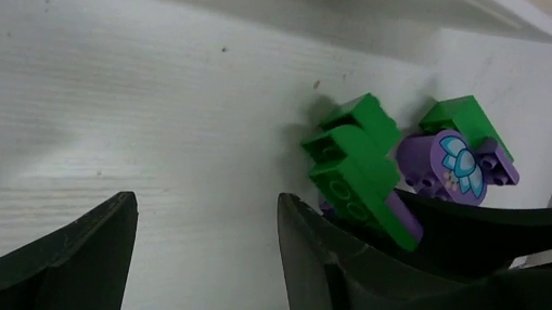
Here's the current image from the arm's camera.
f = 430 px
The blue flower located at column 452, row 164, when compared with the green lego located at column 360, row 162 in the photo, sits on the right.
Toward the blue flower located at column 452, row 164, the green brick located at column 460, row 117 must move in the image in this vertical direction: down.
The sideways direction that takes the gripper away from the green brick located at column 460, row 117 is left.
